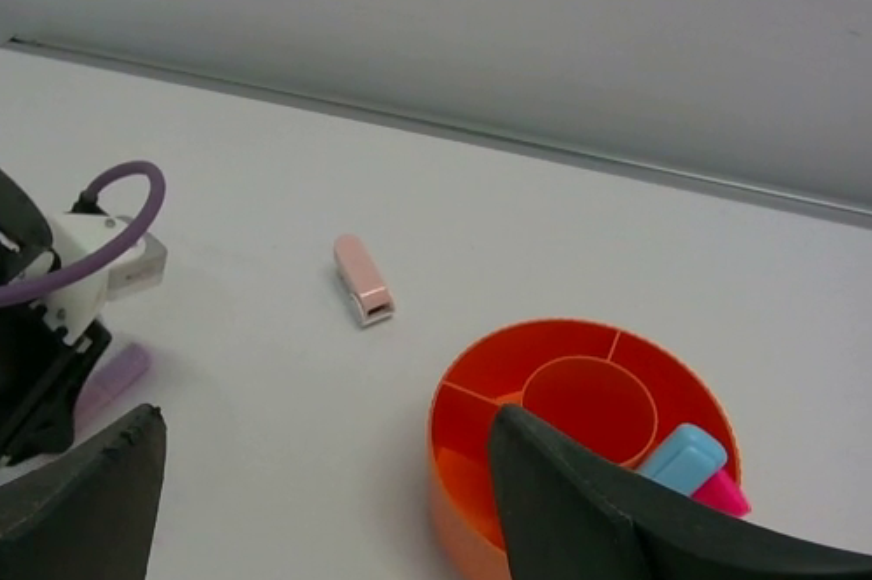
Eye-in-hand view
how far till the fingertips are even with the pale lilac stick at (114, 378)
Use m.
It's 0.217m.
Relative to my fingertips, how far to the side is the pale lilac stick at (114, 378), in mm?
It's 157mm left.
